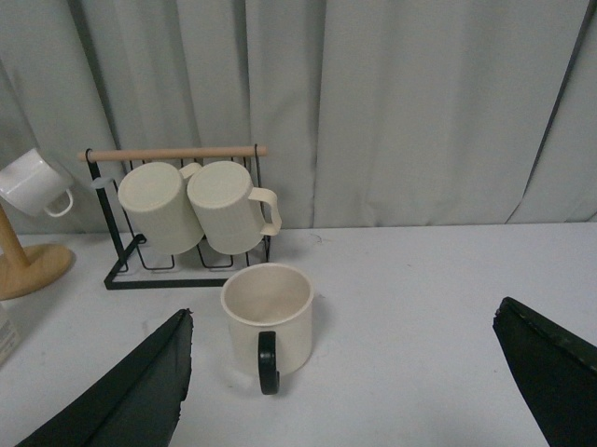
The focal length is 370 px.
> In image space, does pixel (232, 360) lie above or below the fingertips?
Below.
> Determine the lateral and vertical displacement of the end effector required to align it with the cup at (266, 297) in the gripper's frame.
4.7 centimetres left / 21.7 centimetres down.
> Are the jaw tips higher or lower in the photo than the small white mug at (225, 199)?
Lower.
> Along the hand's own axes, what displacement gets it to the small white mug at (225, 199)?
9.0 centimetres left / 10.9 centimetres down / 29.5 centimetres forward.
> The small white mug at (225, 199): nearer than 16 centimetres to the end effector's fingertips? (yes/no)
No.
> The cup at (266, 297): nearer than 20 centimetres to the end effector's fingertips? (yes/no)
No.
